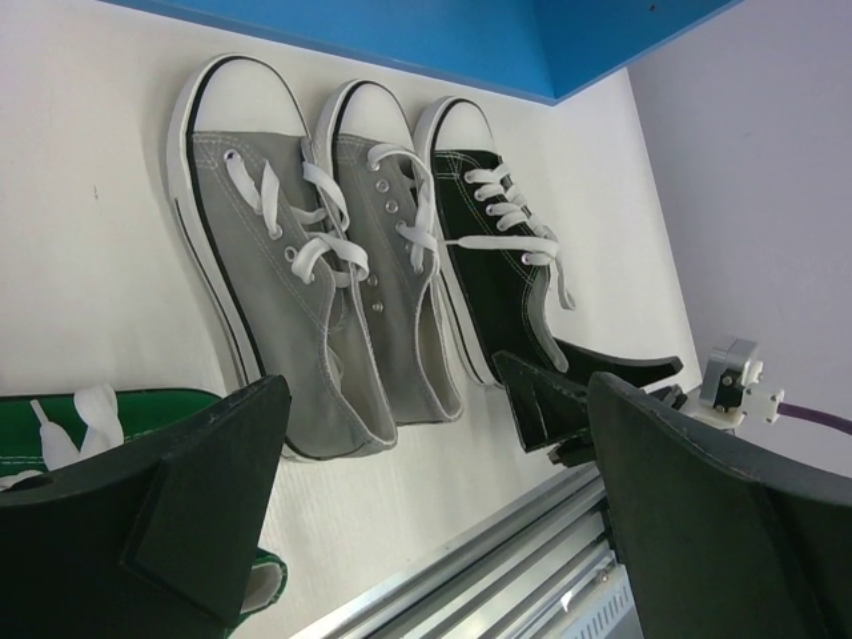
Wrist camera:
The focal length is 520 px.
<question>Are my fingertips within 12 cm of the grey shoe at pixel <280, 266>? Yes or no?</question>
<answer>No</answer>
